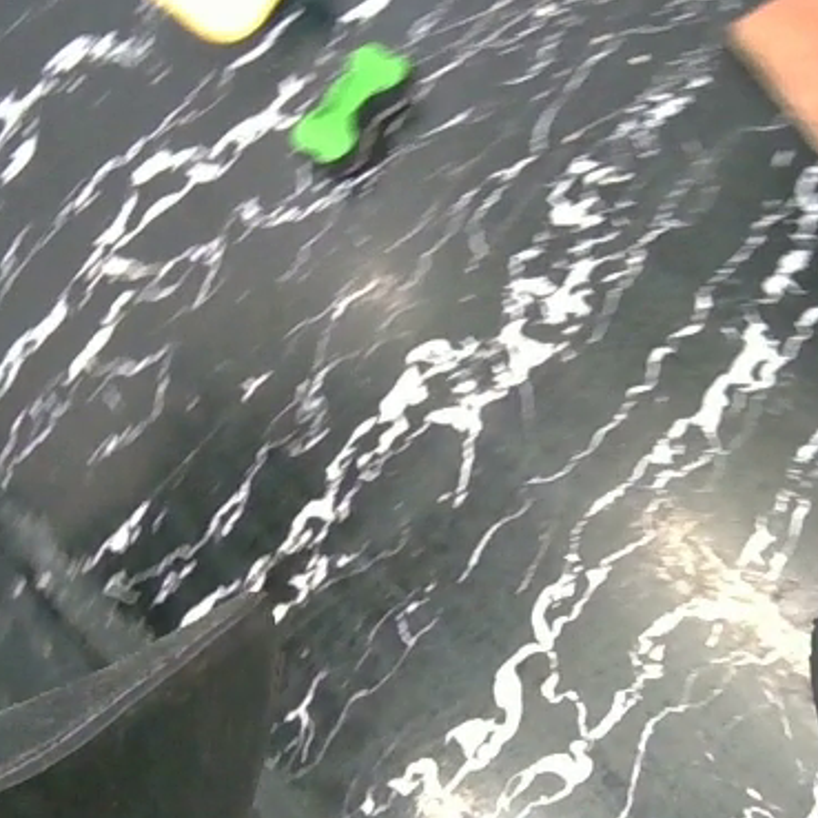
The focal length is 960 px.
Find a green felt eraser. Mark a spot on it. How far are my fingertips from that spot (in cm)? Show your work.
Where the fingertips would meet: at (504, 598), depth: about 14.9 cm
Green felt eraser: at (342, 129), depth: about 53.2 cm
Forward = object depth - fingertip depth = 53.2 - 14.9 = 38.3 cm
Right of the fingertips: about -11.0 cm
Down from the fingertips: about -21.4 cm
Total distance = sqrt(forward^2 + right^2 + down^2) = sqrt(38.3^2 + (-11.0)^2 + (-21.4)^2) = 45.2 cm
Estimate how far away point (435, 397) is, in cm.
50.9
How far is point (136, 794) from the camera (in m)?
0.096
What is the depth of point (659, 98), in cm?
53.6
